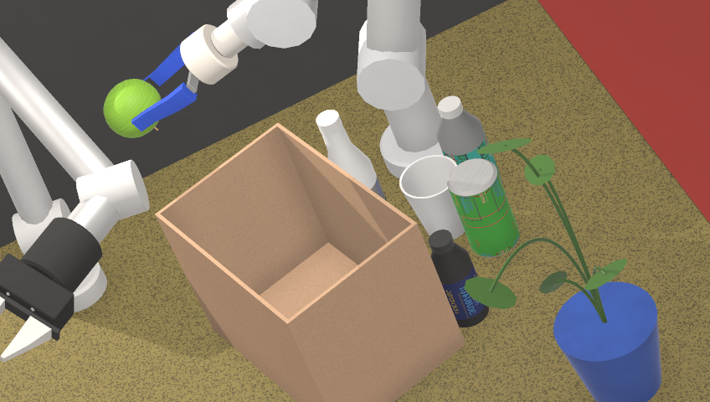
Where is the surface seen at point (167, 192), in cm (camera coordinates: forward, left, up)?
(337.2, 26.4, 1.2)

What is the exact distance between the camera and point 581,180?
3.137 m

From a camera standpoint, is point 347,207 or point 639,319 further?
point 347,207

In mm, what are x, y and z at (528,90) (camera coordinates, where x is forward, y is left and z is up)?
(3294, -239, 152)

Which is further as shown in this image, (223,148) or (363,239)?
(223,148)

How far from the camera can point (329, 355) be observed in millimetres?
2856

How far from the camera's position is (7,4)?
3.348 metres

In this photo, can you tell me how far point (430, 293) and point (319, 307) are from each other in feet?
0.554

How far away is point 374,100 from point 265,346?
1.265 feet

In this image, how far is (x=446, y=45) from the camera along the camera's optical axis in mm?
3416

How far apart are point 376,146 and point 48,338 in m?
0.731

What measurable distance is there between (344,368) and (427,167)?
362 mm

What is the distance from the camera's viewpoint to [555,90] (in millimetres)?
3278

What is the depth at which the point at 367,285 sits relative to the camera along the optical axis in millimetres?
2843

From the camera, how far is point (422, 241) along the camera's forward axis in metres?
2.865

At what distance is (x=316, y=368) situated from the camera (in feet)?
9.356

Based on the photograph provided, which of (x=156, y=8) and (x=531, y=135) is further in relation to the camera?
(x=156, y=8)

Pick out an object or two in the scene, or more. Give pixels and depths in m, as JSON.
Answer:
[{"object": "bottle", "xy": [454, 277], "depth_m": 2.950}]
